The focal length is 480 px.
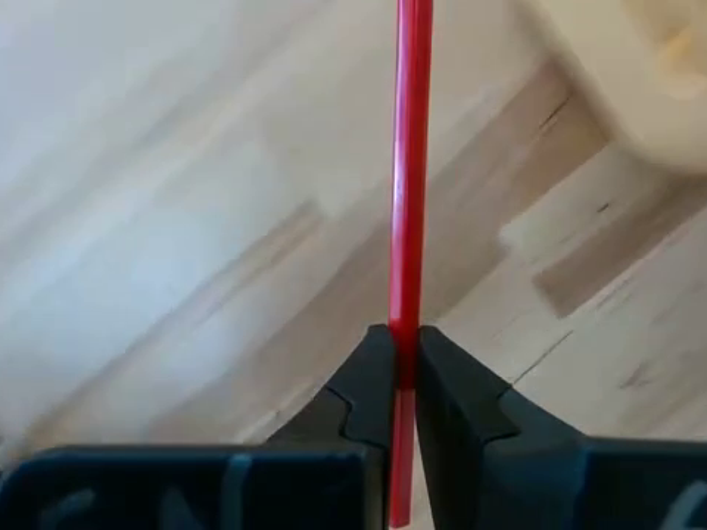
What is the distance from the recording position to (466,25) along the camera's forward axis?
0.180 m

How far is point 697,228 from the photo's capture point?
18.2 cm

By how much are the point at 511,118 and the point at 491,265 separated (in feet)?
0.187

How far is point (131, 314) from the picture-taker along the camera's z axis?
0.613 ft

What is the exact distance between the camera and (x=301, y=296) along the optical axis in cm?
18.6

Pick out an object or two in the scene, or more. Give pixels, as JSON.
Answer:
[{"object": "red pencil", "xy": [407, 175]}]

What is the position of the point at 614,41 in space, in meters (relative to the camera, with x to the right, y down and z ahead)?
(0.093, -0.079, 0.166)

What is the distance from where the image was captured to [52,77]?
7.20 inches

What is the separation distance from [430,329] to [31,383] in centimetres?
17.0

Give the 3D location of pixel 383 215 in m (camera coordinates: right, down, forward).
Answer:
(0.012, -0.019, 0.184)

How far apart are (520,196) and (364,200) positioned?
2.37 inches

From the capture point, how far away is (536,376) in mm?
186

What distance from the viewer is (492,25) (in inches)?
7.10

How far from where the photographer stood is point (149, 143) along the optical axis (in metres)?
0.184
